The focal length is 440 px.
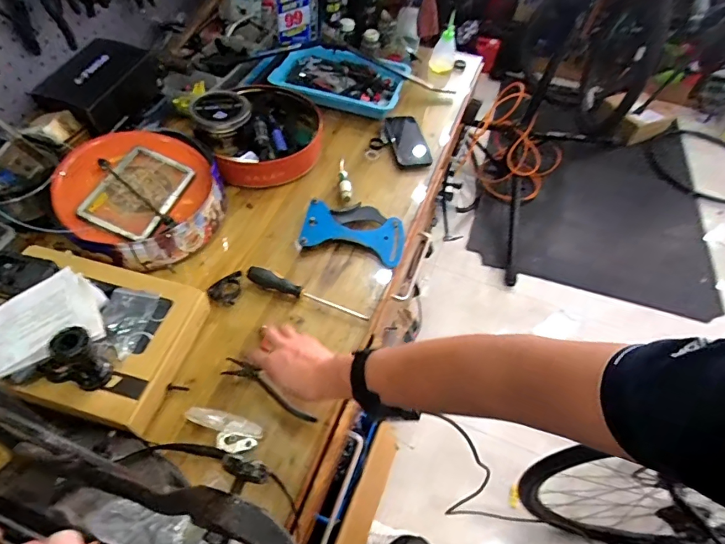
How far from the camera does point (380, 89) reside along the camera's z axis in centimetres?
112.3

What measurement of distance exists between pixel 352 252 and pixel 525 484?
830mm

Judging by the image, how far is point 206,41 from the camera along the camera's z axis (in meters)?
1.15

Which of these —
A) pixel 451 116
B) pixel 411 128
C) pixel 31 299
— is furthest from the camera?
pixel 451 116

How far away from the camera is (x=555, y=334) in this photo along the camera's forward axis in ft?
6.18

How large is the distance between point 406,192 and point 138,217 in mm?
520

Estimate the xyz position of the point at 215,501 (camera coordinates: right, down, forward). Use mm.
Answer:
(-85, 132, 250)

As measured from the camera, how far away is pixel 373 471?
1.32 metres

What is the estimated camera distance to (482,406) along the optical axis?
427 millimetres

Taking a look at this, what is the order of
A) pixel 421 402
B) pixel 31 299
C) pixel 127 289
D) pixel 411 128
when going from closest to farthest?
pixel 421 402 → pixel 31 299 → pixel 127 289 → pixel 411 128

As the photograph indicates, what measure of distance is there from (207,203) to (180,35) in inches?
24.77

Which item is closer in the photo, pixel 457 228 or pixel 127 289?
pixel 127 289

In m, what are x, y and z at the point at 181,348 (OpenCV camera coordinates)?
(-0.278, 0.117, 0.663)

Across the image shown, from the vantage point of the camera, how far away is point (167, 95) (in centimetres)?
99.8

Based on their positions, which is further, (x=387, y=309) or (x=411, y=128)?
(x=387, y=309)

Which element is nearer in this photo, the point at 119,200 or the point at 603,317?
the point at 119,200

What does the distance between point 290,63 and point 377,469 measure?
1.16m

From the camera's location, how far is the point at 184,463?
569mm

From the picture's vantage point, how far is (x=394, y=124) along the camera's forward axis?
106.9 cm

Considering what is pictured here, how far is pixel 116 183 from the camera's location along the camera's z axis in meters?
0.77

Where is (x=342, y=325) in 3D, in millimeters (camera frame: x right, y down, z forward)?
(-34, 91, 744)

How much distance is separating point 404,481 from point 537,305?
0.96 m

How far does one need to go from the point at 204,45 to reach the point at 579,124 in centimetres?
208.8
